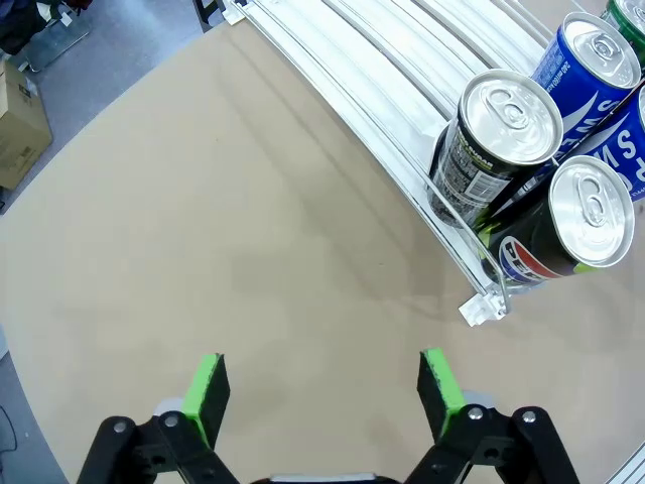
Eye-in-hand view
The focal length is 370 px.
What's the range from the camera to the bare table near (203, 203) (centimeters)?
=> Approx. 28.7 centimeters.
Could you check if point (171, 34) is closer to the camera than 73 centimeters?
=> Nope.
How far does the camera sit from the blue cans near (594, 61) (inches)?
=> Approx. 4.9 inches.
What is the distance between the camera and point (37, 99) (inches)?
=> Approx. 56.8 inches.
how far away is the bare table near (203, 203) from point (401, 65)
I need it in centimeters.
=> Approx. 20.7 centimeters.
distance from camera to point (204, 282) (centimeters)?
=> Approx. 27.5 centimeters.
